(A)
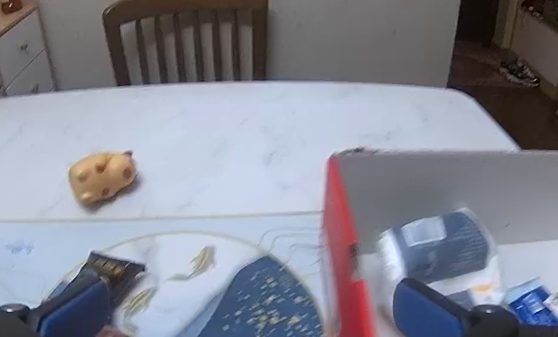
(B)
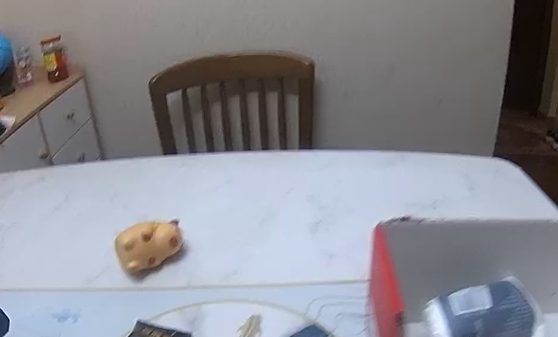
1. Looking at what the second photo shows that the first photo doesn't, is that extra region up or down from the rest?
Up
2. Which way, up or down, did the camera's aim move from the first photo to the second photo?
Up
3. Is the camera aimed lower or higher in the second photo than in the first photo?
Higher
